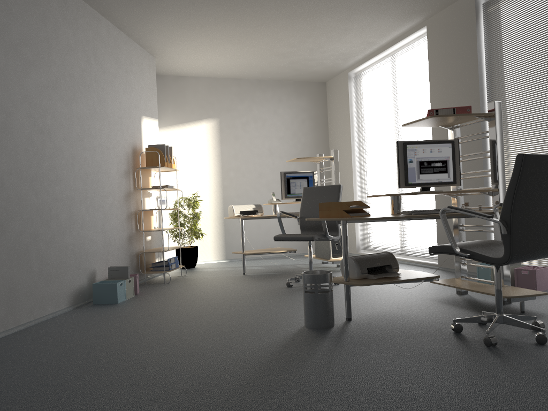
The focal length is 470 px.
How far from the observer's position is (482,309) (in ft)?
11.5

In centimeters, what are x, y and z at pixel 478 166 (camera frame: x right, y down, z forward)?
(215, -41, 500)

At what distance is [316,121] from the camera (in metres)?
8.27

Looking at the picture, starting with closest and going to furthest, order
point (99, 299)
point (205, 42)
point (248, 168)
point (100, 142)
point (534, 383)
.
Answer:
point (534, 383)
point (99, 299)
point (100, 142)
point (205, 42)
point (248, 168)

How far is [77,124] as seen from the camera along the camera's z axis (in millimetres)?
4546

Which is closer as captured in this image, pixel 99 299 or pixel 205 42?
pixel 99 299

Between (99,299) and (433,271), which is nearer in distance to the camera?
(99,299)

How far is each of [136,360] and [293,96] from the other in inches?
245

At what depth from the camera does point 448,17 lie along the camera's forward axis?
5.33 metres

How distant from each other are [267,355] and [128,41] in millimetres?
4558

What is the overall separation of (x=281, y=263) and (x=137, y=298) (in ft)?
9.25

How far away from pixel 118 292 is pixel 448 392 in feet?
10.8

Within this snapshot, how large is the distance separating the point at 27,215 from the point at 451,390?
3284 mm

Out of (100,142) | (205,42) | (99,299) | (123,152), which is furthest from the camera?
(205,42)

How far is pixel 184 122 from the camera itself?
7.53 meters

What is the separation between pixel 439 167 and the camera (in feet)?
12.4

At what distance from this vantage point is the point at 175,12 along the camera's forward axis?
5.14 metres

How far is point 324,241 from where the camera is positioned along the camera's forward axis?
20.1ft

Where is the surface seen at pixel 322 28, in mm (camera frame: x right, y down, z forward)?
(599, -2165, 5808)

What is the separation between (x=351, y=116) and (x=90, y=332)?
5431 millimetres

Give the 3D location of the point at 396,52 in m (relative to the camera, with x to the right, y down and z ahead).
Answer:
(1.69, -2.11, 6.55)

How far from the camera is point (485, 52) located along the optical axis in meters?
4.93

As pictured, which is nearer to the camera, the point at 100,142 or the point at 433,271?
the point at 100,142
